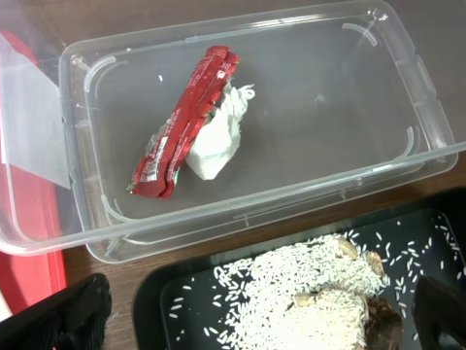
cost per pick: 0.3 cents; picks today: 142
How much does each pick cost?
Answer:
0.3 cents
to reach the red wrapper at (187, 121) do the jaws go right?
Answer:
no
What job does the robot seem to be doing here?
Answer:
Sorting trash into a bin
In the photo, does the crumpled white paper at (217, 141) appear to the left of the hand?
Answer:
yes
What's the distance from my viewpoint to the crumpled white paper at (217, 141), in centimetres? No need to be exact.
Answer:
22 centimeters
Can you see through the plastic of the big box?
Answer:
Yes, it's clear
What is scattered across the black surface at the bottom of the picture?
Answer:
It looks like lots of small white grains of rice.
